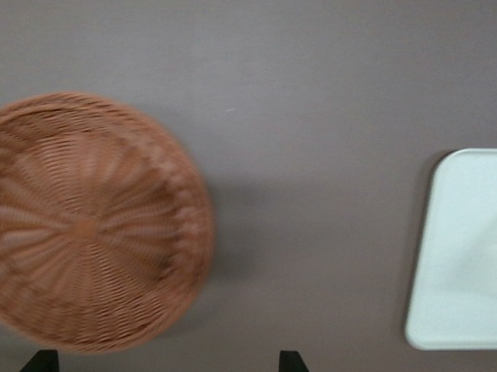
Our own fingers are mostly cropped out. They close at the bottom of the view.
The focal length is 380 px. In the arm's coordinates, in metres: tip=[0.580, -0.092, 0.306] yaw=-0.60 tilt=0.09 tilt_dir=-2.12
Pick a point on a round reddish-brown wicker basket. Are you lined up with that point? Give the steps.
Round reddish-brown wicker basket: at (77, 214)
Going straight down, the gripper lands at: (186, 221)
Error right in the picture ≈ -0.130 m
Error up in the picture ≈ 0.006 m
Picture right, in the arm's axes = (cos(yaw), sin(yaw)) = (cos(-0.60), sin(-0.60)) = (0.825, -0.565)
Picture up, in the arm's axes = (-sin(yaw), cos(yaw)) = (0.565, 0.825)
Move = error right · picture right + error up · picture up = -0.130 · (0.825, -0.565) + 0.006 · (0.565, 0.825) = (-0.104, 0.078) m
New position = tip + move = (0.580, -0.092) + (-0.104, 0.078) = (0.476, -0.014) m
Distance to move = √((-0.104)² + 0.078²) = 0.130 m
Lined up (within 0.02 m)? 0.130 ≥ 0.02, so no
